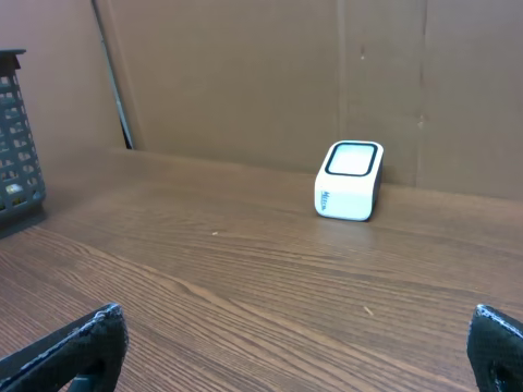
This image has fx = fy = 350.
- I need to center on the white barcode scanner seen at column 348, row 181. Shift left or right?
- Hmm, right.
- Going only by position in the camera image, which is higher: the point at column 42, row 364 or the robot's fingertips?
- The robot's fingertips are higher in the camera image.
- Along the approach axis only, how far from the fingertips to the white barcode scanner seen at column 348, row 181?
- 41.2 centimetres forward.
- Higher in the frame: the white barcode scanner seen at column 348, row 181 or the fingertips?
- In the frame, the white barcode scanner seen at column 348, row 181 appears higher than the fingertips.
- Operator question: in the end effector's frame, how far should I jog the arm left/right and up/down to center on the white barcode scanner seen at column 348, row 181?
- Go 7.5 centimetres right and 12.7 centimetres down.
